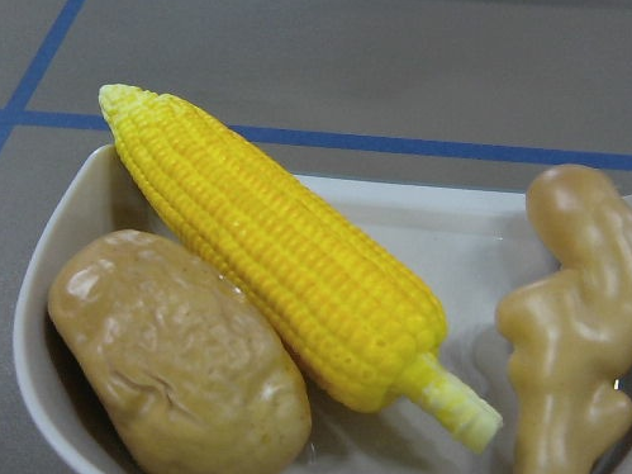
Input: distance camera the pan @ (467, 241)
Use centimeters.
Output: 24.9 centimeters
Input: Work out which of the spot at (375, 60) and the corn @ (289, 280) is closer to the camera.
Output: the corn @ (289, 280)
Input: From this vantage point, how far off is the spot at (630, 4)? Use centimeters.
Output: 34.8 centimeters
